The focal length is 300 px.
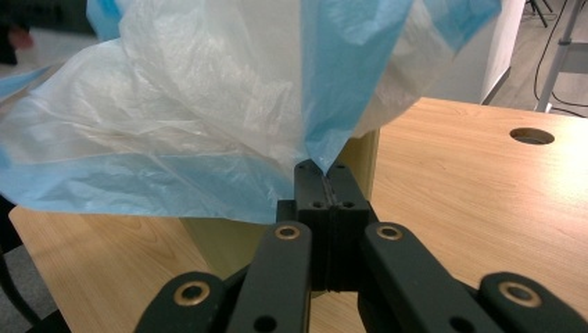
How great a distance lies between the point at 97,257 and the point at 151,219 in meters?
0.07

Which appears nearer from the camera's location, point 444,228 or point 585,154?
point 444,228

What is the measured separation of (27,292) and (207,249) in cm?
125.1

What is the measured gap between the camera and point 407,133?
46.3 centimetres

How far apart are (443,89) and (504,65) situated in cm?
56.2

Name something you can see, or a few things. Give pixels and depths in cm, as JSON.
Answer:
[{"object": "bin wall", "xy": [214, 243], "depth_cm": 23.7}]

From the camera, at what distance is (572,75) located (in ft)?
6.57

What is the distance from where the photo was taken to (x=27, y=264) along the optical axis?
1.16 meters

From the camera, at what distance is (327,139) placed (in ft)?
0.34

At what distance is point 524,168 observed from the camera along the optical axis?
358 mm

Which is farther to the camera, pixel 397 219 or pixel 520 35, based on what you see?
pixel 520 35

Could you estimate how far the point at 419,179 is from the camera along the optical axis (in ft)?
1.21

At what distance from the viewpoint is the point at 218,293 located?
5.5 centimetres

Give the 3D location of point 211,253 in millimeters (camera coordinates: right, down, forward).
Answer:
(-67, 71, 247)

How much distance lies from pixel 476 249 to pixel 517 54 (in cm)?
295.4

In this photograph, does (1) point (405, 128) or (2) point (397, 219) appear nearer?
(2) point (397, 219)

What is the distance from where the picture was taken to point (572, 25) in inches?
53.31

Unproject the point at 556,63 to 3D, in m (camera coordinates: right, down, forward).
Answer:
(1.282, -0.504, 1.451)
